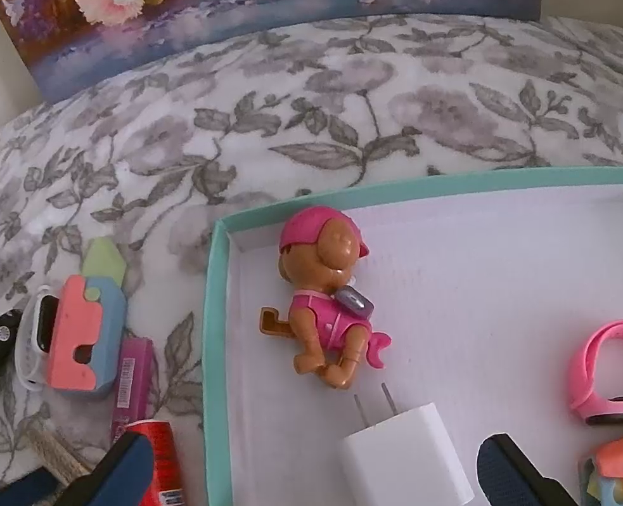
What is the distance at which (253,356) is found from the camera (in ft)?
0.584

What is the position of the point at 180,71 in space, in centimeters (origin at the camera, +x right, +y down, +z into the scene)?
(-12.6, -18.4, 34.3)

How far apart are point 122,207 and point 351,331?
19.3cm

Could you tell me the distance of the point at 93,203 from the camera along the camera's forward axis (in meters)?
0.266

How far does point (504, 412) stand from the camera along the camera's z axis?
0.144 m

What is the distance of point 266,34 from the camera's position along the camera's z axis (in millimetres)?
350

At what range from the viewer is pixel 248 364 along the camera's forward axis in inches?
6.94

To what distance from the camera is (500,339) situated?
0.161 metres

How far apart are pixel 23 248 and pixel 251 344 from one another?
23.4 cm

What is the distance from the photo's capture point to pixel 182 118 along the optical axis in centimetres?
29.5

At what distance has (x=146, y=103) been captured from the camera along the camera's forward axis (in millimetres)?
324

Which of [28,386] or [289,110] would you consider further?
[289,110]

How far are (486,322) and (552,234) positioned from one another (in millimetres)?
68

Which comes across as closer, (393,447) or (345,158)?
(393,447)

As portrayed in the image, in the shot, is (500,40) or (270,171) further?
(500,40)

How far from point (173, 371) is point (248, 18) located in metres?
0.344

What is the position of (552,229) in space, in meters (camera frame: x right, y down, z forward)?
(0.130, -0.018, 0.183)

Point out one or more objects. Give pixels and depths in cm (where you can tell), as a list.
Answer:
- pink watch band (619, 373)
- white charger (406, 475): 11.7 cm
- teal tray (216, 380): 15.3 cm
- toy dog (324, 305): 15.9 cm
